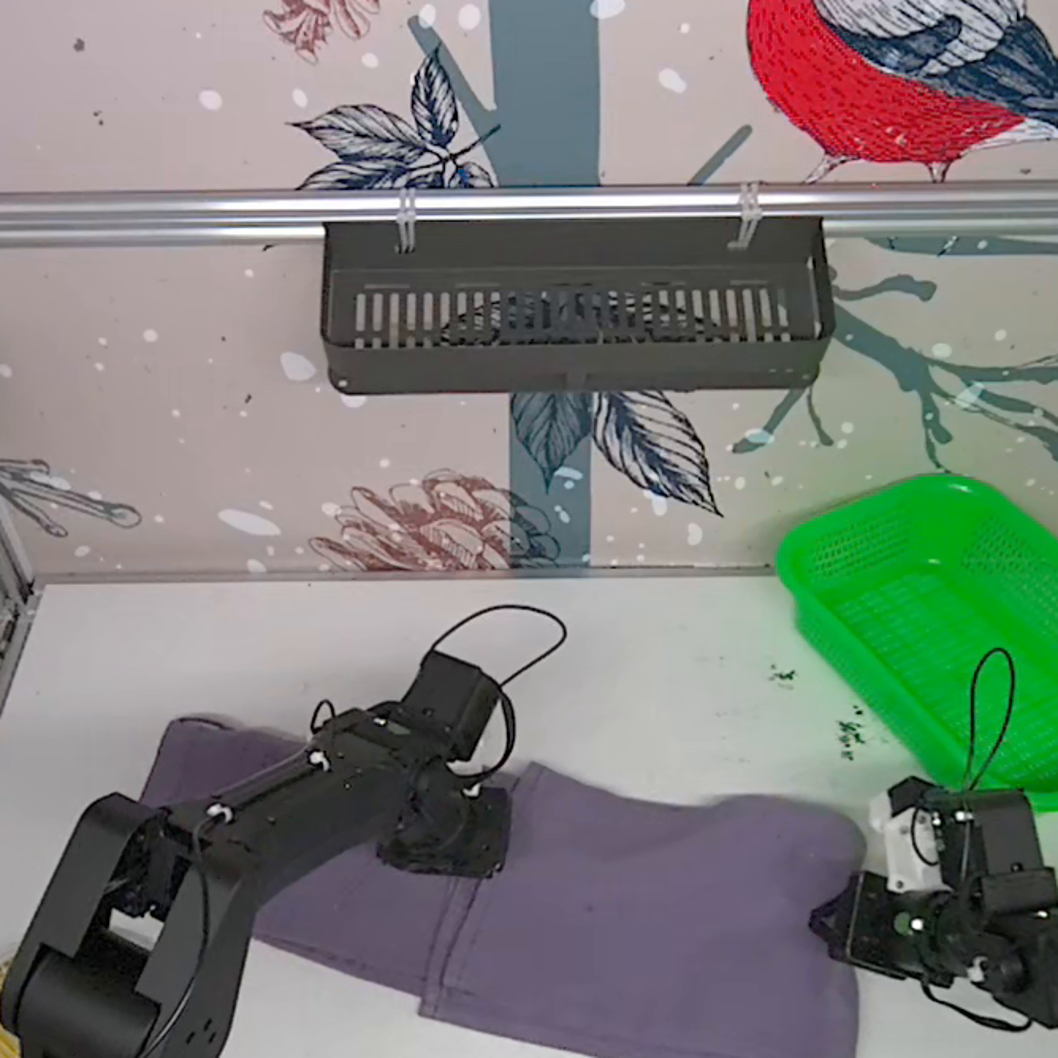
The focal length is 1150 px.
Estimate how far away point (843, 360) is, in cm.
109.4
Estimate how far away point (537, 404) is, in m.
1.15
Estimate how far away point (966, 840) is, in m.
0.74
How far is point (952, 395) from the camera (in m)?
1.14
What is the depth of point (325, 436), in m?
1.18
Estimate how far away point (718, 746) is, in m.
1.10
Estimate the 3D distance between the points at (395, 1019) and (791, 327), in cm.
65.8
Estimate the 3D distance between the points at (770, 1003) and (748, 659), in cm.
39.1
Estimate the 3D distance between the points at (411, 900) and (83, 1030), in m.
0.46
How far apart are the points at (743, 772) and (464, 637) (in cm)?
37.0
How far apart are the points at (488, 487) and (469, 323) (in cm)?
18.9
